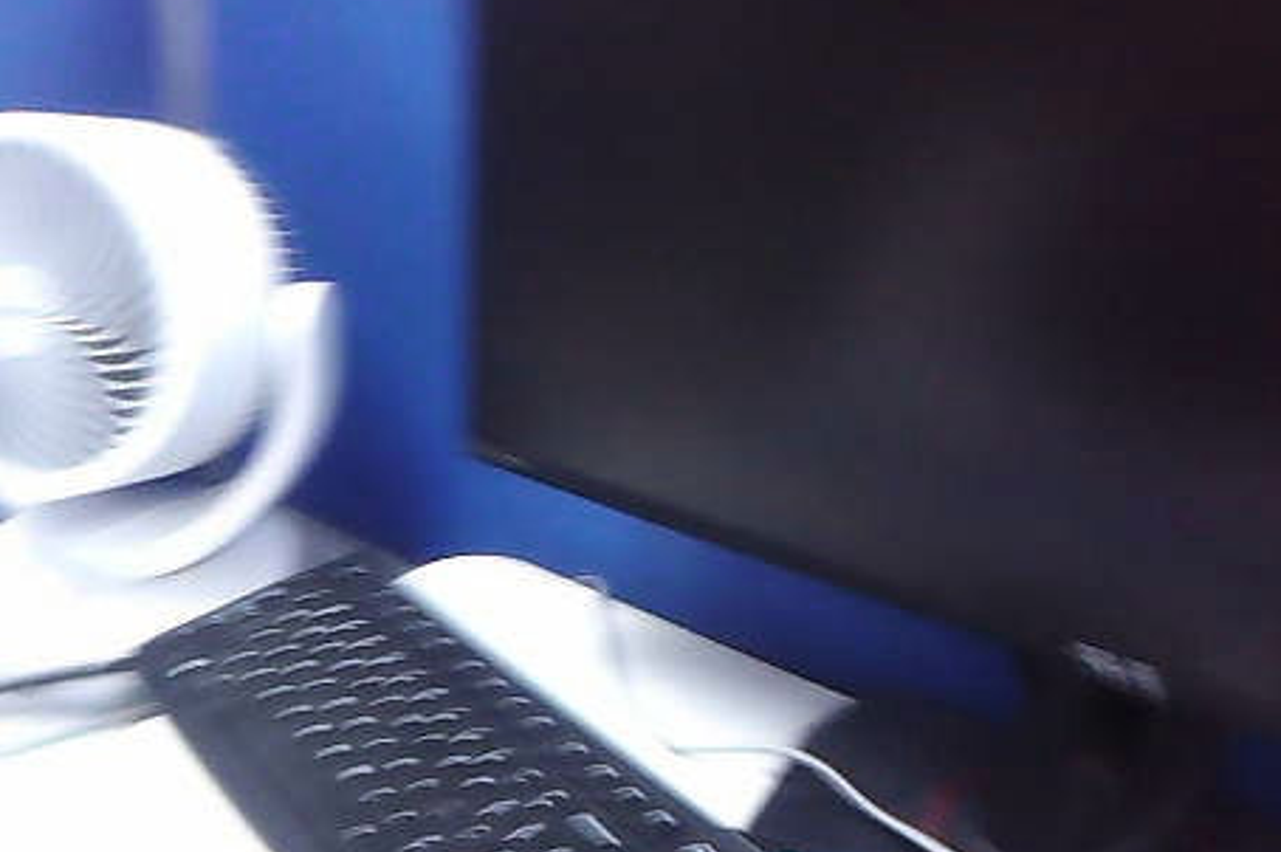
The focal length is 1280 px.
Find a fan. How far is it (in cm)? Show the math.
Position in the image: (77, 325)
Edges: (9, 113), (180, 567)
Apparent span = √((180 - 9)² + (567 - 113)²) = 485 px
Actual span ≈ 26.1 cm
Distance = focal length · actual span / apparent span = 1280 · 26.1 / 485 = 68.9 cm
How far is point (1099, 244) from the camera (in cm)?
41.1
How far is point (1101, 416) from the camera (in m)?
0.433
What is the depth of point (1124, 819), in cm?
53.4
